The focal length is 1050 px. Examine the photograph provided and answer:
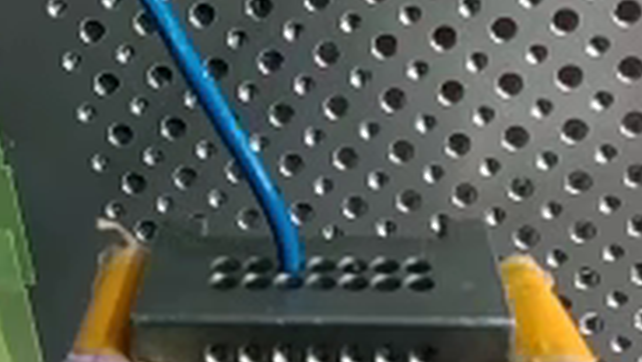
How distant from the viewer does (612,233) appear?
0.383 metres

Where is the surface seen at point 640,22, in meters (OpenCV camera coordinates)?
(0.105, -0.052, 0.347)

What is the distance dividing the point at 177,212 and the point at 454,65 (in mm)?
117

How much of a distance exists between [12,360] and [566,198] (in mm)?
229

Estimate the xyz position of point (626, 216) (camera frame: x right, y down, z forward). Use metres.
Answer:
(0.109, 0.012, 0.379)

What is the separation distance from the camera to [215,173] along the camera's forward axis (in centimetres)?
38.4

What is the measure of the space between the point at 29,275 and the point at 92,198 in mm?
45

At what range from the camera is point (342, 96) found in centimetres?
36.7

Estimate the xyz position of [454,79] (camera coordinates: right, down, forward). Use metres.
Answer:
(0.046, -0.035, 0.361)

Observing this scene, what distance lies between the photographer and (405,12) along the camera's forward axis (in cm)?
35.5

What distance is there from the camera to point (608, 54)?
35.3 centimetres

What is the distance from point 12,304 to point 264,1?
0.162 metres

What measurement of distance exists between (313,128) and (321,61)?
0.025 meters

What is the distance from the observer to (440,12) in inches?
13.81

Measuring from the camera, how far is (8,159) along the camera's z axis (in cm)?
39.0

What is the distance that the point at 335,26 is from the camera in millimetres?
356

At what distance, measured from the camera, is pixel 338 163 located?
381mm
